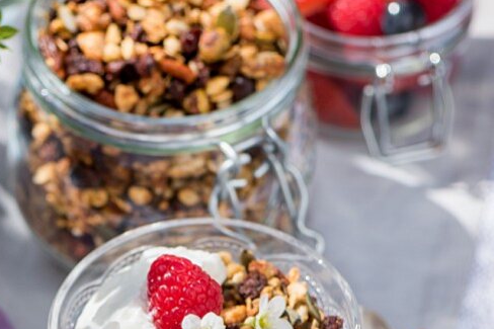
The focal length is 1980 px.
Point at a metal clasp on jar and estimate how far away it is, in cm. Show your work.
Location: (268, 165)
Opposite edges: (220, 147), (323, 238)
Size in the image = √((323 − 220)² + (238 − 147)²) = 137 px
True size ≈ 4.9 cm
Depth = focal length × true size ÷ size in the image = 1980 × 4.9 ÷ 137 = 70.8 cm
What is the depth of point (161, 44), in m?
0.712
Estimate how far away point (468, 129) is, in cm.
80.8
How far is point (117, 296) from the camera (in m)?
0.659
